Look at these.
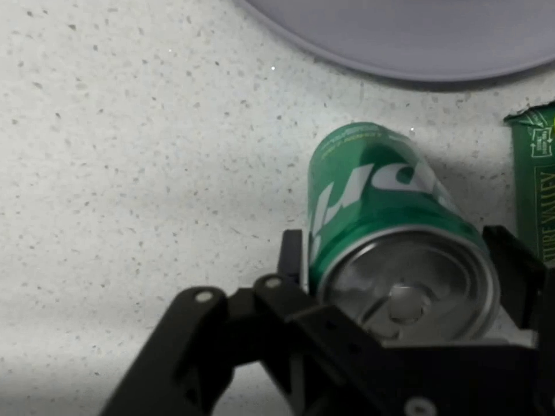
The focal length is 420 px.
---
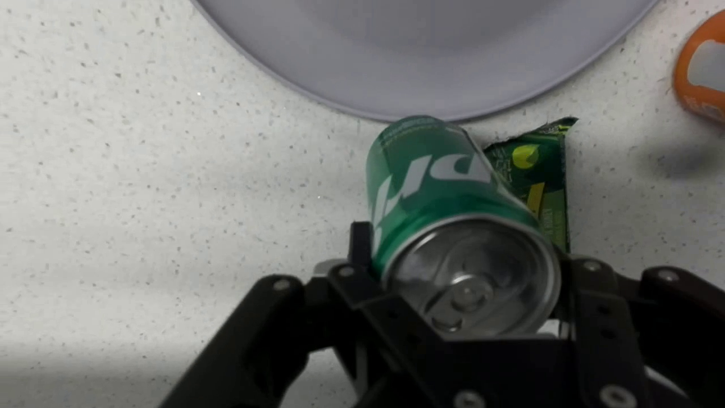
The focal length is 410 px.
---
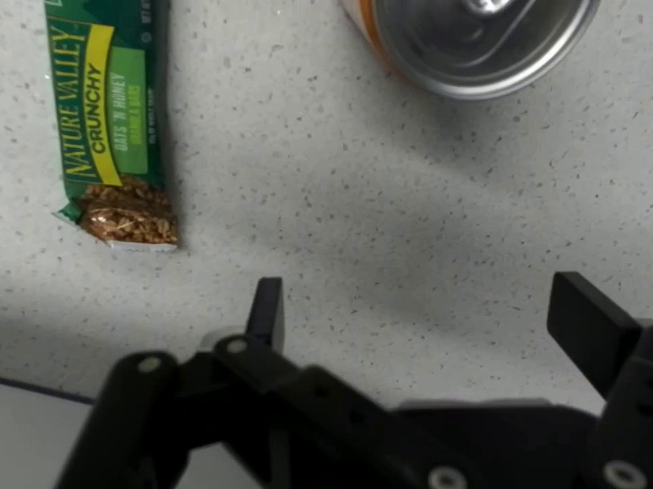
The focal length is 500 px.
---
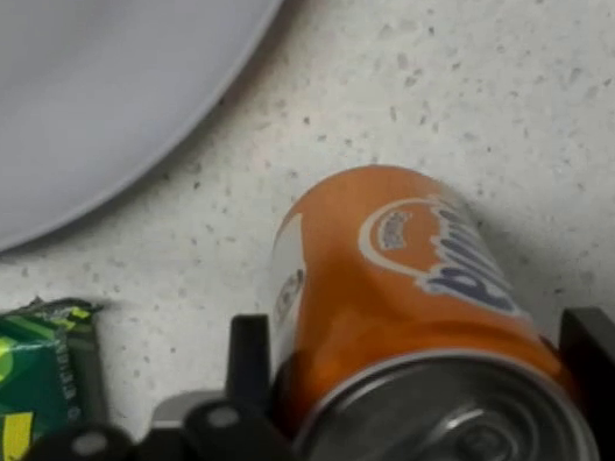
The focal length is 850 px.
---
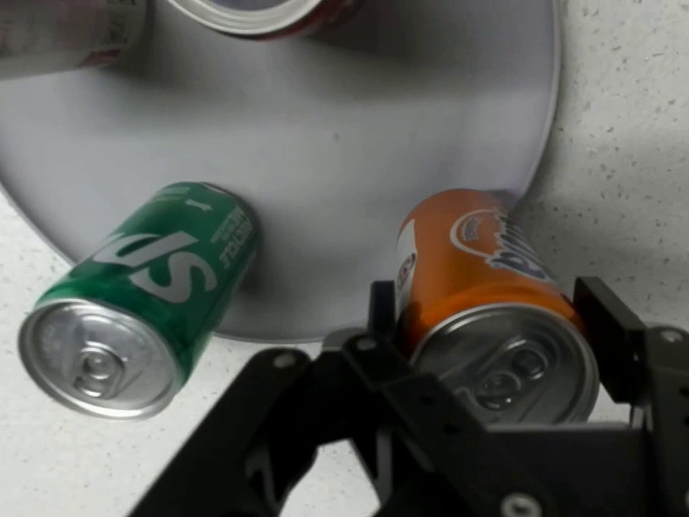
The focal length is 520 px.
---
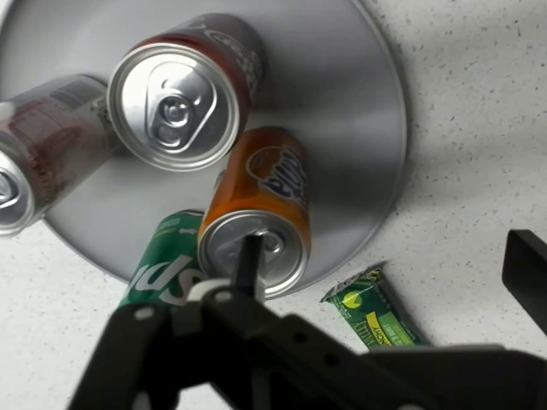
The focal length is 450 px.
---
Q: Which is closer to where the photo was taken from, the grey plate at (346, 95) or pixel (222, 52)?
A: pixel (222, 52)
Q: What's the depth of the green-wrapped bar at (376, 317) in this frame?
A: around 34.8 cm
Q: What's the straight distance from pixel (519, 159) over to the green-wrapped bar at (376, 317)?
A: around 15.7 cm
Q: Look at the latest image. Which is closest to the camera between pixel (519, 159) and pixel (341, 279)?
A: pixel (519, 159)
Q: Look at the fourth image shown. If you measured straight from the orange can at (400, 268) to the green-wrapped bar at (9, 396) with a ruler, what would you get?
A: around 12.9 cm
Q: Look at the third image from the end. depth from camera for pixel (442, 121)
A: around 23.3 cm
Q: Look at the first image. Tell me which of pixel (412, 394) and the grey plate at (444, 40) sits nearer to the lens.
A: pixel (412, 394)
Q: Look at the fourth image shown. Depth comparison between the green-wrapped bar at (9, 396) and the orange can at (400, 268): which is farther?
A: the green-wrapped bar
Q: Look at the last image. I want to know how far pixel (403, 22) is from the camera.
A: around 25.9 cm
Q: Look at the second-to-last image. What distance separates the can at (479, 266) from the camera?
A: around 15.1 cm
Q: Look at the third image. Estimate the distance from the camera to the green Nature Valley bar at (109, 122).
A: around 20.3 cm
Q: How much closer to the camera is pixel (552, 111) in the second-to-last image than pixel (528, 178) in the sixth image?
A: 8.4 cm
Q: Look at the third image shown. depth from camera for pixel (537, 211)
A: around 26.8 cm
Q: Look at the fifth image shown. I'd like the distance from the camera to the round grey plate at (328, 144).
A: around 25.0 cm
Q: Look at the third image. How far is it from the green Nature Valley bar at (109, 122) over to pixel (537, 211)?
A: around 21.5 cm
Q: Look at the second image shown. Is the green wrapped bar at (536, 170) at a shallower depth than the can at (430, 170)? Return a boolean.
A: false
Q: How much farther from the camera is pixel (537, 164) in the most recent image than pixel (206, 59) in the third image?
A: 8.1 cm
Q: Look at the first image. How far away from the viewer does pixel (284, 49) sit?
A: around 19.1 cm
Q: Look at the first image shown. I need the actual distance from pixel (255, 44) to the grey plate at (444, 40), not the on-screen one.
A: around 8.3 cm
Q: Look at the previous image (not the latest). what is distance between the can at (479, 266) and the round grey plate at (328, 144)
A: around 12.4 cm
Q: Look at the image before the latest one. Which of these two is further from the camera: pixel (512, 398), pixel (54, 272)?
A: pixel (54, 272)
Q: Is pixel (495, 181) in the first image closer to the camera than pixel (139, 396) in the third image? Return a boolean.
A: false
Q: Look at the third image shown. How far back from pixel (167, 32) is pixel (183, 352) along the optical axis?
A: around 9.6 cm
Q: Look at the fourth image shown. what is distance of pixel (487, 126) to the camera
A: around 23.3 cm
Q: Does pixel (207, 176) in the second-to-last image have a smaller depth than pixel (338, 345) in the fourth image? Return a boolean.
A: false
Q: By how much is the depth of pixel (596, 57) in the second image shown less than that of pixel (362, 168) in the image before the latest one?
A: 4.8 cm
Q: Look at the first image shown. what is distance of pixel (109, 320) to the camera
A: around 26.3 cm
